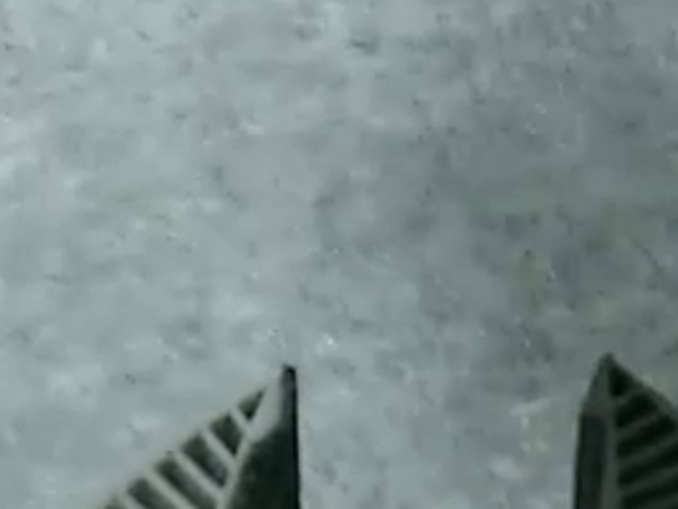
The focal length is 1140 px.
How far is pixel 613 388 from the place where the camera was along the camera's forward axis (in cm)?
12.5

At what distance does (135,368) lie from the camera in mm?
228

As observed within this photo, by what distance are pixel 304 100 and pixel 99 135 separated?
1.70 inches

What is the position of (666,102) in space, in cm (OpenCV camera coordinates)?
(6.4, -3.0, 22.1)

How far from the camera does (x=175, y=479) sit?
4.39 inches

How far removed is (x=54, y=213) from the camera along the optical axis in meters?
0.236

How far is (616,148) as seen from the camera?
0.221 m

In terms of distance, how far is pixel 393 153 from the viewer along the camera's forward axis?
228 millimetres

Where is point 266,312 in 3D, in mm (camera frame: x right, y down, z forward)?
(-14, 11, 226)

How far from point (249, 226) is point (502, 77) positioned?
59mm

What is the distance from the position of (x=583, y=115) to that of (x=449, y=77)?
0.028m

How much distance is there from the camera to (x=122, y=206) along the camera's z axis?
0.234m

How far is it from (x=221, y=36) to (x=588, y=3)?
75 millimetres

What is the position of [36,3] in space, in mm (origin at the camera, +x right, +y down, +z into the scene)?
(-64, -53, 245)

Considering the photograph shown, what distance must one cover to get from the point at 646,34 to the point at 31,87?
127 millimetres

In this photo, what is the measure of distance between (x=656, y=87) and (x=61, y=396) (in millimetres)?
132

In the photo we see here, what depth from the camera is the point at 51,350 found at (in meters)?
0.231

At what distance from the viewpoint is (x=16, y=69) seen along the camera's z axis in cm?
24.3
